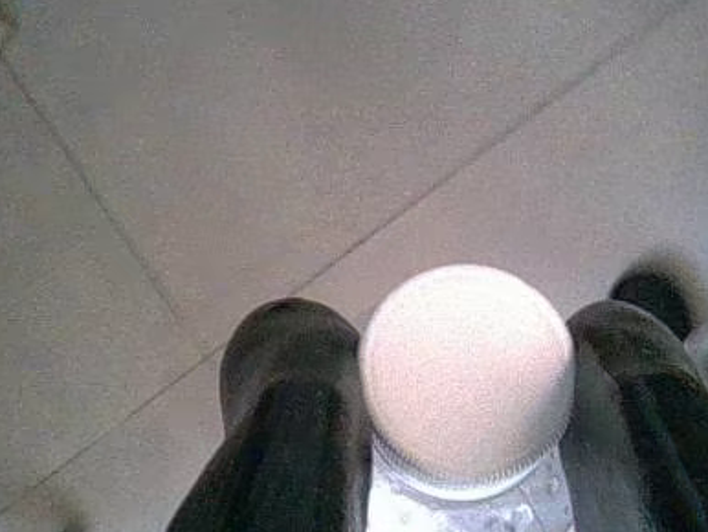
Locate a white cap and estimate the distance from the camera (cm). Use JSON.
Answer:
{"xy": [466, 371], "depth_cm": 8.6}

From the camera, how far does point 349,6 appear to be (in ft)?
2.07

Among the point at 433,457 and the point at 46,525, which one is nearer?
the point at 433,457

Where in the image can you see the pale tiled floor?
(274,76)

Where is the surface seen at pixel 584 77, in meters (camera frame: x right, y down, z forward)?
(0.181, -0.147, 0.586)

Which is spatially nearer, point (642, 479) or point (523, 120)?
point (642, 479)

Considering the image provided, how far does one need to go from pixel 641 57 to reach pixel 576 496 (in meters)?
0.56

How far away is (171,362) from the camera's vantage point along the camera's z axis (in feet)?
2.28

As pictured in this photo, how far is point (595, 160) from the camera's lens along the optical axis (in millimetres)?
586

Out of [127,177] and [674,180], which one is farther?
[127,177]

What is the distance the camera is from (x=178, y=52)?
0.67 metres

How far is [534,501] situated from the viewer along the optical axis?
0.10 meters

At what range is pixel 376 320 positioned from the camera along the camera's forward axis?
0.09 meters

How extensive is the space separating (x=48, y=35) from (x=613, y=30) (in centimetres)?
49.2

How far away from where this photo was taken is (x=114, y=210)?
2.302 ft

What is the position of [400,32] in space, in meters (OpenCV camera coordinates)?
(0.039, -0.189, 0.621)

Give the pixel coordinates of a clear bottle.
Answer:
(466, 505)

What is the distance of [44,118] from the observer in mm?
716

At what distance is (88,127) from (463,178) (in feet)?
1.13

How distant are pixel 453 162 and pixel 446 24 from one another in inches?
4.32
